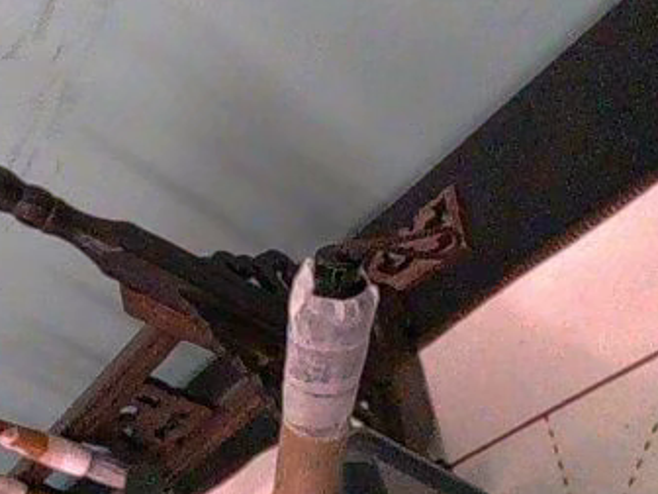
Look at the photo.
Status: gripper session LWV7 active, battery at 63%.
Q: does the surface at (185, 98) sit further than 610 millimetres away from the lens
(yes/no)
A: No.
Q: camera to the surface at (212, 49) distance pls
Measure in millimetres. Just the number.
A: 321
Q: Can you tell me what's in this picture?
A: A tilted view shows dark carved wooden furniture against a pale wall, with a tan rod wrapped in white at its tip in the foreground.
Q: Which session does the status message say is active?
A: The active session is LWV7.
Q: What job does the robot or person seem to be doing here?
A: The task isn't clear from this view, though a white-wrapped tool is being held near some carved dark furniture.
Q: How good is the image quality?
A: Grainy, dim and a bit blurry.
